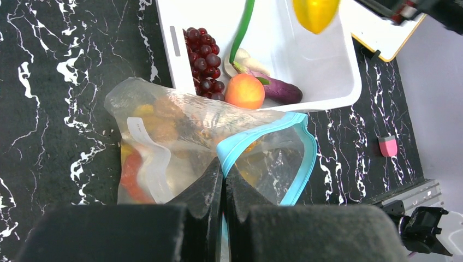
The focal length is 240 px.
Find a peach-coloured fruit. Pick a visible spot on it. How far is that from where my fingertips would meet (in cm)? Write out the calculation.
Where the fingertips would meet: at (224, 163), depth ≈ 14.9 cm
Peach-coloured fruit: at (245, 92), depth ≈ 38.7 cm
Ahead = object depth - fingertip depth = 38.7 - 14.9 = 23.8 cm
Right of the fingertips ≈ 3.2 cm
Down from the fingertips ≈ -8.5 cm
Total distance = sqrt(ahead^2 + right^2 + down^2) = sqrt(23.8^2 + 3.2^2 + (-8.5)^2) = 25.5 cm
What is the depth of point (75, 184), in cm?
33.7
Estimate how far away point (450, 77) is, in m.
0.635
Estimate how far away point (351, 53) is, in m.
0.399
